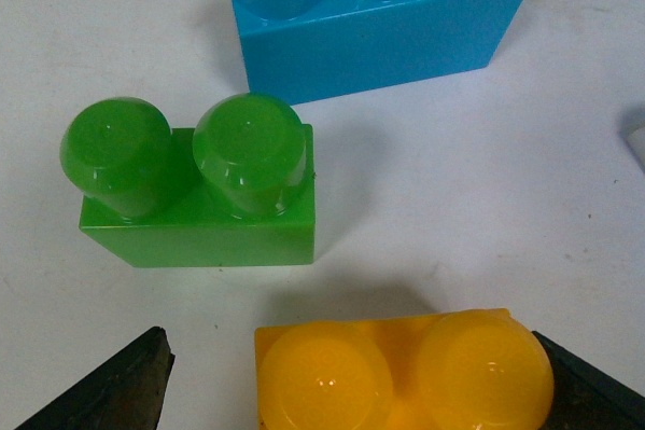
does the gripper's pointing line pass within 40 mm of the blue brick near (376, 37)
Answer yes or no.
no

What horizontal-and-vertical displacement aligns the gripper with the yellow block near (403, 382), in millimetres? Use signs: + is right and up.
[+13, -2]

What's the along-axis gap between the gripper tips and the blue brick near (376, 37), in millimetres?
81

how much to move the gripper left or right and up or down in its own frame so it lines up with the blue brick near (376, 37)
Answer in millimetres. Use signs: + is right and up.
[+16, +61]

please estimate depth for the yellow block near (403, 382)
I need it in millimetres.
94

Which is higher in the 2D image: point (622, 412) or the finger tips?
the finger tips

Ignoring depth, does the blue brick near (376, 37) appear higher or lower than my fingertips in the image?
higher

